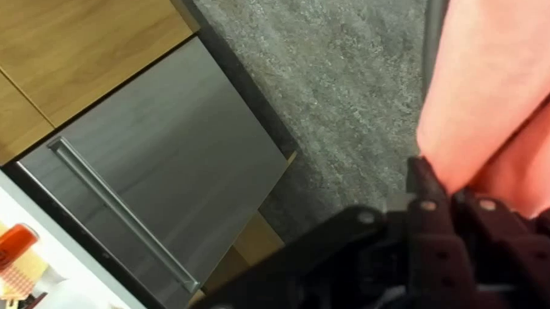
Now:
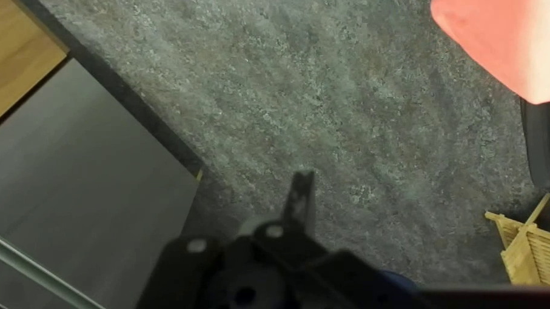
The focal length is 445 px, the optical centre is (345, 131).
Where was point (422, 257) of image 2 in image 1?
hidden
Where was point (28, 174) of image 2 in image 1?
[135, 132]
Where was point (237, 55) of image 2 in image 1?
[333, 51]
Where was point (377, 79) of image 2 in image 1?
hidden
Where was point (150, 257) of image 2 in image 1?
[223, 222]
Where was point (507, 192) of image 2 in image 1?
out of view
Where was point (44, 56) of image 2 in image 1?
[172, 32]
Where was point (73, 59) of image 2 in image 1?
[196, 37]
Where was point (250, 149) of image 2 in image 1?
[339, 142]
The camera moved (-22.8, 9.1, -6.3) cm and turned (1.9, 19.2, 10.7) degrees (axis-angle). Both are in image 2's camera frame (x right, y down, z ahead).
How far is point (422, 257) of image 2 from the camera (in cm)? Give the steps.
In image 1: hidden, so can't triangulate
Depth ~ 220.5 cm
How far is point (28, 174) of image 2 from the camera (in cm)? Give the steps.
In image 1: (135, 132)
Lens distortion: small
With the camera's turn undone = (135, 132) rotated by (-1.9, -19.2, -10.7) degrees = (-85, 215)
Disparity in x = -85 - 28 = -113 px
Pixels from centre = -85 - 345 = -430 px
Depth = (focal length * move right - pixels from centre * move ahead) / disparity = (445 * (-22.8) - (-430) * (-6.3)) / (-113) = (-10146 - 2709) / (-113) = -12855 / (-113) = 113.8 cm
